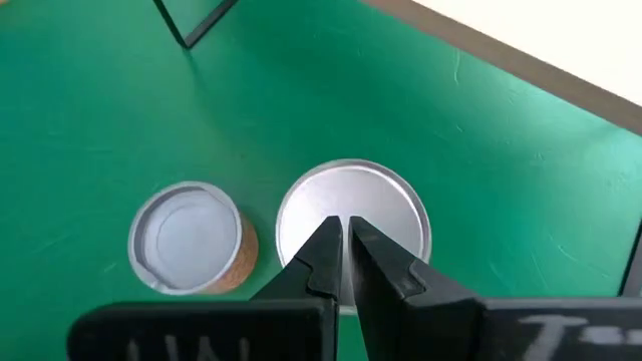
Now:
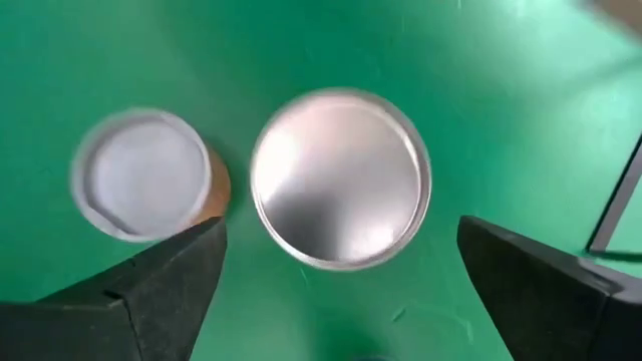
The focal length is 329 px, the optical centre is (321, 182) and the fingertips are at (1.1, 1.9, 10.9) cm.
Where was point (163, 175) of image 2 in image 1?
[201, 236]
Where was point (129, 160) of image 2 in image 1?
[176, 224]
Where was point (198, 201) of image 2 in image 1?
[231, 257]
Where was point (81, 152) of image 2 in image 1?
[136, 218]
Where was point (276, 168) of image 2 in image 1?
[298, 225]
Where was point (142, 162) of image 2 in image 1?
[186, 226]
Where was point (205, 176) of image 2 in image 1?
[237, 236]
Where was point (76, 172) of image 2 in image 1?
[131, 234]
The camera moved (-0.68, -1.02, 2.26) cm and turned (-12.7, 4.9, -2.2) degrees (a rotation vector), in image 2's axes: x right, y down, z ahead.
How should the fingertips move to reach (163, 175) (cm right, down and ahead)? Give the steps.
Same point in image 1: (201, 236)
Lens distortion: small
With the camera's turn undone = (201, 236) rotated by (12.7, -4.9, 2.2) degrees = (169, 158)
Disparity in y = 158 - 175 = -17 px
Pixels from centre = 158 - 182 = -24 px
Depth = (focal length * move down - pixels from centre * move ahead) / disparity = (329 * (-1.02) - (-24) * 2.26) / (-17) = (-335.58 - (-54.24)) / (-17) = -281.34 / (-17) = 16.5 cm
Right of the camera = (x - centre x) * depth / focal length = (163 - 321) * 16.5 / 329 = -7.9 cm
Down from the camera = (y - centre y) * depth / focal length = (175 - 182) * 16.5 / 329 = -0.4 cm
From the fingertips = (right, down, depth) - fingertips = (-7.9, -0.4, 16.5) - (1.1, 1.9, 10.9) = (-9.0, -2.3, 5.6) cm
Would the fingertips close on that exact spot? no
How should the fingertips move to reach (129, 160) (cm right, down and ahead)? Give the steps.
Same point in image 1: (176, 224)
Lens distortion: small
With the camera's turn undone = (176, 224) rotated by (12.7, -4.9, 2.2) degrees = (141, 145)
Disparity in y = 145 - 160 = -15 px
Pixels from centre = 145 - 182 = -37 px
Depth = (focal length * move down - pixels from centre * move ahead) / disparity = (329 * (-1.02) - (-37) * 2.26) / (-15) = (-335.58 - (-83.62)) / (-15) = -251.96 / (-15) = 16.8 cm
Right of the camera = (x - centre x) * depth / focal length = (129 - 321) * 16.8 / 329 = -9.8 cm
Down from the camera = (y - centre y) * depth / focal length = (160 - 182) * 16.8 / 329 = -1.1 cm
From the fingertips = (right, down, depth) - fingertips = (-9.8, -1.1, 16.8) - (1.1, 1.9, 10.9) = (-10.9, -3.0, 5.9) cm
Would the fingertips close on that exact spot? no
